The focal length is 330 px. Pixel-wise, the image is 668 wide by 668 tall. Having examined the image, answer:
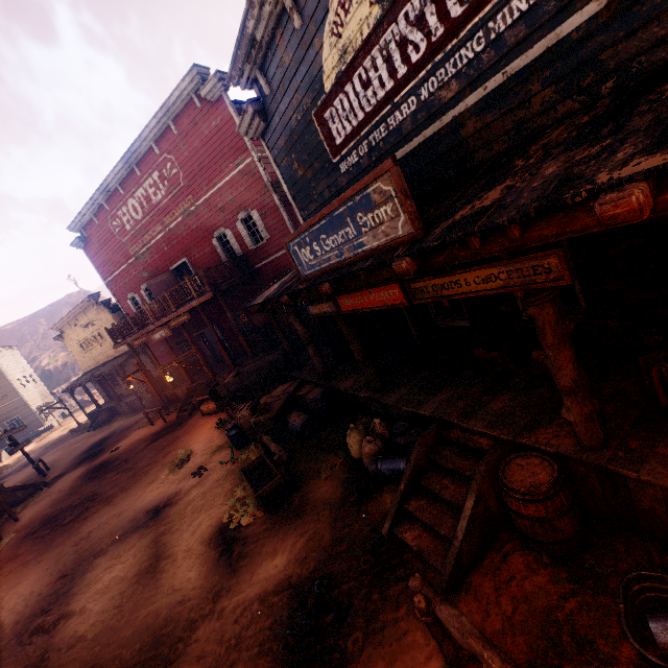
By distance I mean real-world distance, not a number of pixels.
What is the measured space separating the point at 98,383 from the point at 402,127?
3427 cm

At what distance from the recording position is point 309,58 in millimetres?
6344

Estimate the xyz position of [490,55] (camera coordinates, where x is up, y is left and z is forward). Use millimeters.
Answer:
(3396, -1905, 4078)

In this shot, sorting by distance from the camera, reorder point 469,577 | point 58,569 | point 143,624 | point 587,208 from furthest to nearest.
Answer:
1. point 58,569
2. point 143,624
3. point 469,577
4. point 587,208

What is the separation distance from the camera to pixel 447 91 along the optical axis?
4684 mm

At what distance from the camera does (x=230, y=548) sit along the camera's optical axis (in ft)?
21.2

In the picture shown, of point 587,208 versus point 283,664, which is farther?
point 283,664

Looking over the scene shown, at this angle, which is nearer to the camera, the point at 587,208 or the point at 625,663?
the point at 587,208

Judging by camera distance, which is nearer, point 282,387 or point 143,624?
point 143,624

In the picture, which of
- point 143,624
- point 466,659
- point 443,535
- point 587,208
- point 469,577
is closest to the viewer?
point 587,208

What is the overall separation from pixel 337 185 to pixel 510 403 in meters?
5.72

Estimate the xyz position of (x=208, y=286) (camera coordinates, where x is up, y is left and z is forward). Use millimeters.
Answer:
(2026, 5366, 14250)

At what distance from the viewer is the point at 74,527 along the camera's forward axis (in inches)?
424

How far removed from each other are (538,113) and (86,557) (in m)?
13.1

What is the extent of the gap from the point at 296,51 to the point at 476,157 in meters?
4.40

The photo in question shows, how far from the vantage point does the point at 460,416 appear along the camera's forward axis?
513 cm

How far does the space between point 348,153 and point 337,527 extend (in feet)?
23.2

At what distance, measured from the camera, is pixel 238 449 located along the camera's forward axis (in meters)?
10.4

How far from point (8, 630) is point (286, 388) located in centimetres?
811

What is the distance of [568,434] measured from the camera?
3918 millimetres

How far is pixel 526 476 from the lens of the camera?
3727mm

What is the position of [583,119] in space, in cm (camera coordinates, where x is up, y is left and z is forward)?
(213, -248, 331)

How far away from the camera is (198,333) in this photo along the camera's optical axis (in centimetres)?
2081
